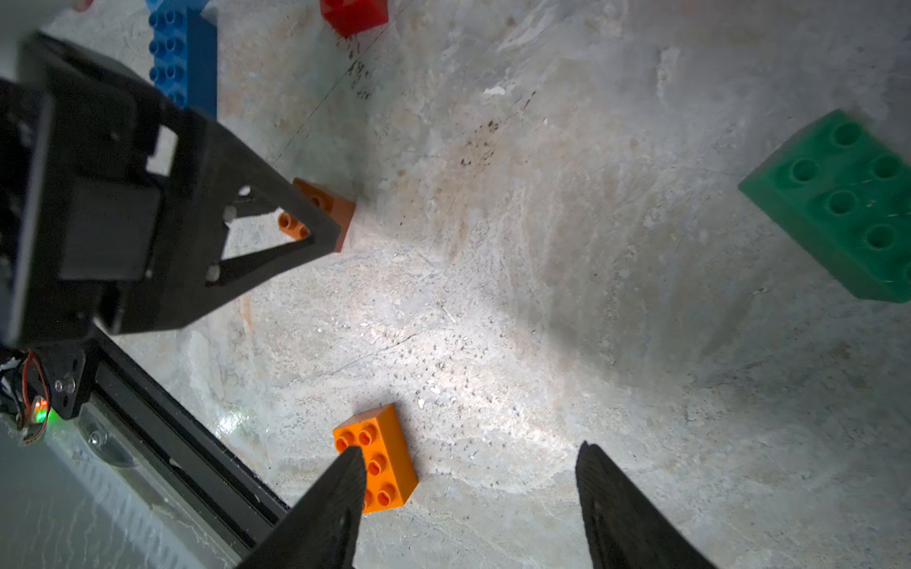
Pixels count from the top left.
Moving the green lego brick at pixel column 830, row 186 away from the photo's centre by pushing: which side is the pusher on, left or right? left
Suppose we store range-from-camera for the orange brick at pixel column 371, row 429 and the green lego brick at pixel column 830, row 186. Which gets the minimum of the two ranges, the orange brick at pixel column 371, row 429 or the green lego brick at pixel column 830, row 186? the green lego brick
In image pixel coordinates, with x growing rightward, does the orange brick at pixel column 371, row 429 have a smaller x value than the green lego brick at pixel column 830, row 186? yes
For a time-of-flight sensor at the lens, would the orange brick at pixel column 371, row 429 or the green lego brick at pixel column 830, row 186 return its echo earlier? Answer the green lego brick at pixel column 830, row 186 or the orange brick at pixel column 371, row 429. the green lego brick
